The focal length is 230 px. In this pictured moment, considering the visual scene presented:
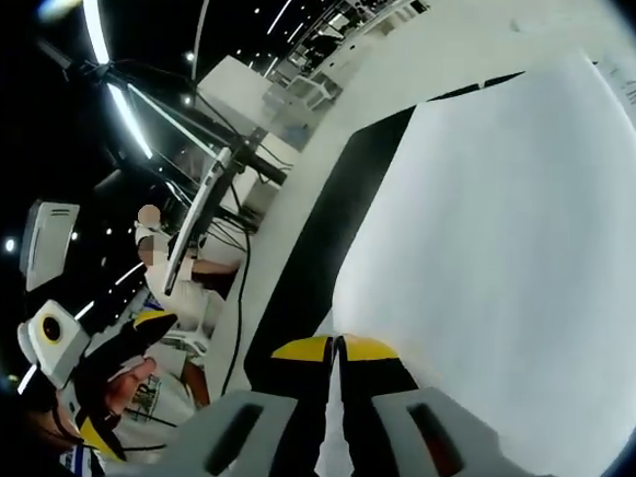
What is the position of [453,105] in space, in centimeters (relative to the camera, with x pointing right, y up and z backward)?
(10.5, 10.4, -13.6)

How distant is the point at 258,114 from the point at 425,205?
4.220 meters

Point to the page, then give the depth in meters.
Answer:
[496, 242], 0.074 meters

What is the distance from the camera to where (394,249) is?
12.5 cm

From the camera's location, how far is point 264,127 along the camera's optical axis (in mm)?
3619

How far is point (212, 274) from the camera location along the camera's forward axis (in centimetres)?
139.3

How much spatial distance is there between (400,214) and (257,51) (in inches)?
210.70

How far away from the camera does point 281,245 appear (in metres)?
0.274

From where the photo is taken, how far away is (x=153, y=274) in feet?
4.099

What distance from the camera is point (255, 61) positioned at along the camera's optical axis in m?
3.595

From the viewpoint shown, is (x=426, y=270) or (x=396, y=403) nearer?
(x=396, y=403)

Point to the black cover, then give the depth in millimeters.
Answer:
(321, 242), 201 millimeters

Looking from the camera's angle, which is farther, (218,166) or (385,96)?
(218,166)

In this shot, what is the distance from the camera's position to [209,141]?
0.341m

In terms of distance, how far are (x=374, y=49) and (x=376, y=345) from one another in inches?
31.23

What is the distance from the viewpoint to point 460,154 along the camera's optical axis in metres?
0.112

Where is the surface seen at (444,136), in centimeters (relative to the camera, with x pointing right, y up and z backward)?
(8.7, 7.1, -13.1)

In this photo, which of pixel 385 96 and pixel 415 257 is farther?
pixel 385 96

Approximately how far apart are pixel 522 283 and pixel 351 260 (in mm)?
107
